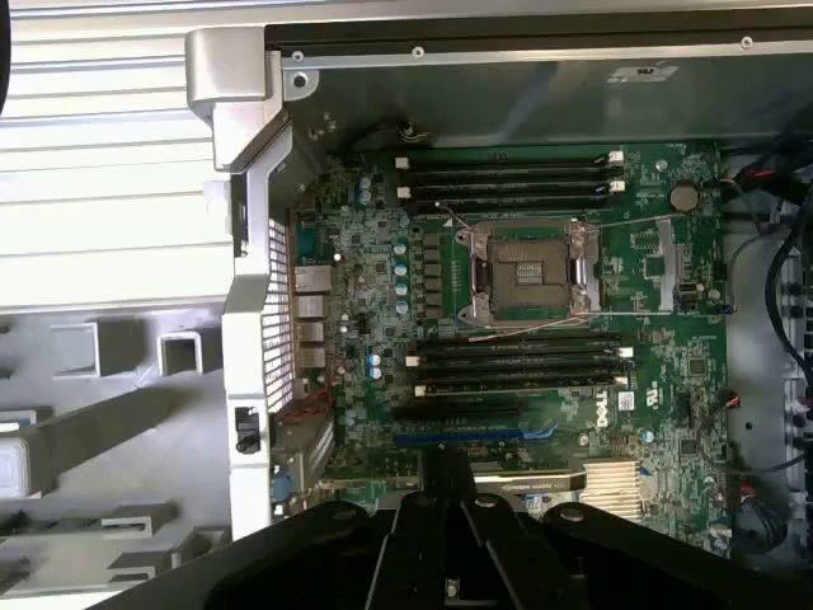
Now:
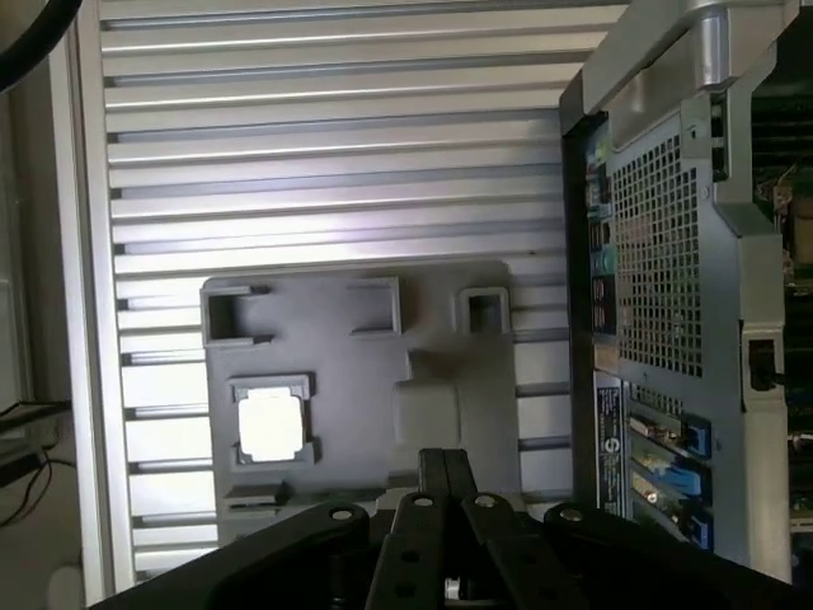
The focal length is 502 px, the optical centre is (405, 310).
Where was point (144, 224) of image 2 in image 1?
out of view
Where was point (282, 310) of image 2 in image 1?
[19, 350]
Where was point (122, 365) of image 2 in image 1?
out of view
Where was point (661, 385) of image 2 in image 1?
hidden
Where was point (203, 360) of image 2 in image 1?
out of view
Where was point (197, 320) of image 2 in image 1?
out of view
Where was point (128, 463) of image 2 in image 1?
out of view
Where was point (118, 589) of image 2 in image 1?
out of view
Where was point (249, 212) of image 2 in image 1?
out of view
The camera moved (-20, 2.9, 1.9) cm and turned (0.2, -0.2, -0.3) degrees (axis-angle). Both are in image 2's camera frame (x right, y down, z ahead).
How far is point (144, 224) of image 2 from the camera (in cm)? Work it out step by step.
In image 1: out of view, so can't triangulate
Depth by eye ~ 35.4 cm
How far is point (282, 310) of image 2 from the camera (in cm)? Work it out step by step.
In image 1: (19, 350)
Lens distortion: small
Without the rotation = (19, 350) rotated by (-0.2, 0.2, 0.3) degrees = (21, 350)
Shift in x = 21 - 282 = -261 px
Pixels from centre = 21 - 405 = -384 px
Depth = (focal length * move right - pixels from centre * move ahead) / shift = (502 * (-20) - (-384) * 1.9) / (-261) = (-10040 - (-729.6)) / (-261) = -9310.4 / (-261) = 35.7 cm
